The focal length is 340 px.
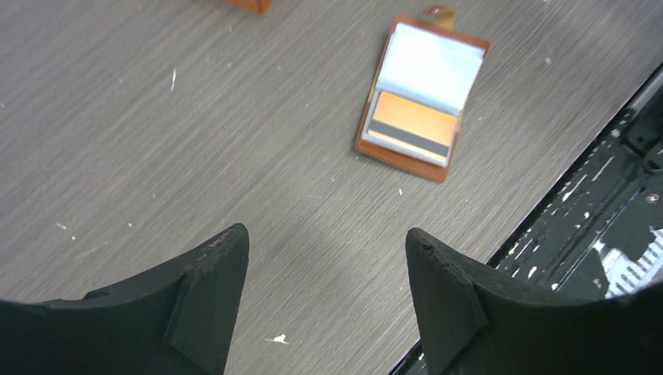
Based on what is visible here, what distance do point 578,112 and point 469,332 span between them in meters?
0.40

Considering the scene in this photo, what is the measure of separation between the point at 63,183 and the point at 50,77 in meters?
0.12

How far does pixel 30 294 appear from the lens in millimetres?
324

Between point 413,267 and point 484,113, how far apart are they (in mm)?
300

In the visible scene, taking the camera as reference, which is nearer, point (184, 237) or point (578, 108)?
point (184, 237)

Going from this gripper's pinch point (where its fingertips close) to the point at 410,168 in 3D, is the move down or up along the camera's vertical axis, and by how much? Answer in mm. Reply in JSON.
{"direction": "up", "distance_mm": 40}

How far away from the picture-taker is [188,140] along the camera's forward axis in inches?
13.85

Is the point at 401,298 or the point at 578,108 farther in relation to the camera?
the point at 578,108

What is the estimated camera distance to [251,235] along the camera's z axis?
1.119 ft

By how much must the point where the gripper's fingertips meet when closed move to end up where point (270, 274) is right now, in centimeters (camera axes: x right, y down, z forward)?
(-5.8, 6.7, 18.7)

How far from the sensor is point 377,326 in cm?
33.4

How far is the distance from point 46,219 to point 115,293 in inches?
13.94

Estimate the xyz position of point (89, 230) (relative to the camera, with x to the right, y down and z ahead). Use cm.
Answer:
(-24.2, 4.1, 33.4)

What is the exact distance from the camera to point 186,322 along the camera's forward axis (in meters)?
0.08

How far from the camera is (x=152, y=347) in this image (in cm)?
6.8

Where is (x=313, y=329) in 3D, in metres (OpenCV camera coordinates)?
(-0.017, 0.137, 0.331)

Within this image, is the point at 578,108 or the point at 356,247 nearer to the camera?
the point at 356,247

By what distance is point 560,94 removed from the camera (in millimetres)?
378

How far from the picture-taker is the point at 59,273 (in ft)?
1.07

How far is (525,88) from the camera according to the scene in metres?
0.38

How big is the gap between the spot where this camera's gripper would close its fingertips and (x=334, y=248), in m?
0.20

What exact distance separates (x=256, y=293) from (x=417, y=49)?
29.9cm

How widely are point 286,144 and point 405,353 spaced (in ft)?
0.79

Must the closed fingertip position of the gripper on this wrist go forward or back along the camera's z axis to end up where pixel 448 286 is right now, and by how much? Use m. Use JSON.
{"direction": "back", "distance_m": 0.058}

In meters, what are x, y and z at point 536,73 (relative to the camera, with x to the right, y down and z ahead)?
(0.234, -0.132, 0.380)
